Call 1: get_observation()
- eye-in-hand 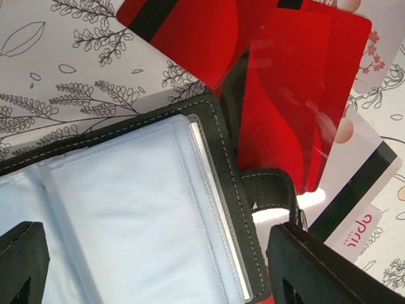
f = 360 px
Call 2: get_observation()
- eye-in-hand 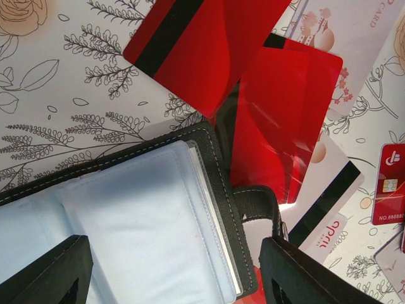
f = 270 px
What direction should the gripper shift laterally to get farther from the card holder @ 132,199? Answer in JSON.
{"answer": "right"}
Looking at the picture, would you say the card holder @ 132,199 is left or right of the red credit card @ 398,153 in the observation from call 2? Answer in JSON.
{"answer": "left"}
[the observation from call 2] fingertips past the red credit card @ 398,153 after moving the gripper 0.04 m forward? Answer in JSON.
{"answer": false}
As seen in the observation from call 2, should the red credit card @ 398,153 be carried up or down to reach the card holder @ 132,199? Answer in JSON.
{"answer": "down"}
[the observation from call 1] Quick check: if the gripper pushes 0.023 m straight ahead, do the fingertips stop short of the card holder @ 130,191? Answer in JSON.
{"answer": true}
